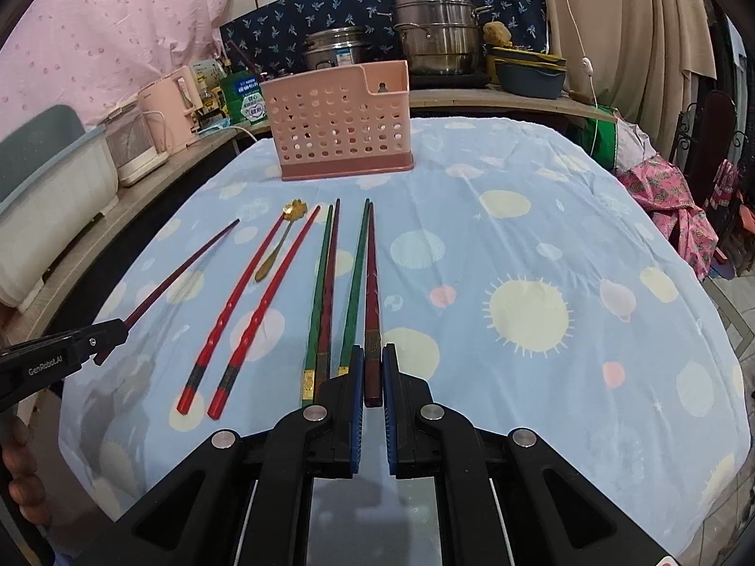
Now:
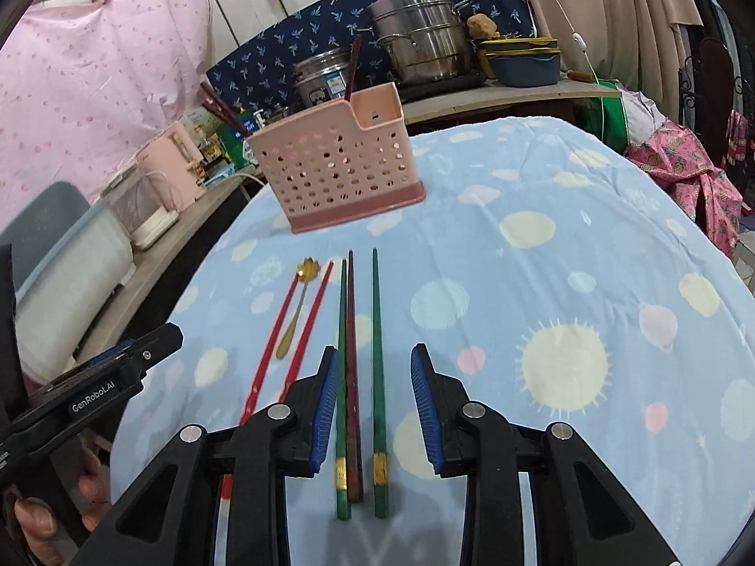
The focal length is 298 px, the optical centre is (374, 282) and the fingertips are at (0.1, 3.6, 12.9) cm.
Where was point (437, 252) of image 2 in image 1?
[420, 208]
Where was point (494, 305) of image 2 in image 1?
[468, 256]
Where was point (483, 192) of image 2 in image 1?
[468, 169]
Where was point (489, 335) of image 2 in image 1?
[461, 278]
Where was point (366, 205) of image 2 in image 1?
[359, 163]
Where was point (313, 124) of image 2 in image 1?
[326, 81]
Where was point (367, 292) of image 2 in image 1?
[351, 233]
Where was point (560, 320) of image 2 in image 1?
[527, 277]
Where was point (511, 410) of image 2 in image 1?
[478, 341]
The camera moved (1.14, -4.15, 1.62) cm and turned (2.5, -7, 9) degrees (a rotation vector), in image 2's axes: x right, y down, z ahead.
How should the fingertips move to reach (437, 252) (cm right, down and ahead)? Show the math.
In image 1: (420, 208)
Lens distortion: small
With the camera's turn undone = (420, 208) rotated by (-2.5, 7, -9) degrees = (446, 211)
Shift in y = 211 - 252 = -41 px
Pixels from centre = 211 - 282 = -71 px
Depth = (focal length * move down - pixels from centre * move ahead) / shift = (298 * (-4.15) - (-71) * 1.62) / (-41) = (-1236.7 - (-115.02)) / (-41) = -1121.68 / (-41) = 27.4 cm
Right of the camera = (x - centre x) * depth / focal length = (437 - 374) * 27.4 / 298 = 5.8 cm
Down from the camera = (y - centre y) * depth / focal length = (252 - 282) * 27.4 / 298 = -2.8 cm
Offset = (right, down, depth) - fingertips = (5.8, -2.8, 27.4) - (0.1, 3.6, 12.9) = (5.7, -6.4, 14.5) cm
Between the fingers? no
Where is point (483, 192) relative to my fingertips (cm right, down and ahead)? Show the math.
In image 1: (468, 169)
Lens distortion: too large to triangulate
Estimated depth: about 31.2 cm
Right of the camera: about 12.4 cm
Down from the camera: about -10.2 cm
Offset = (right, down, depth) - fingertips = (12.4, -10.2, 31.2) - (0.1, 3.6, 12.9) = (12.3, -13.8, 18.3) cm
Between the fingers? no
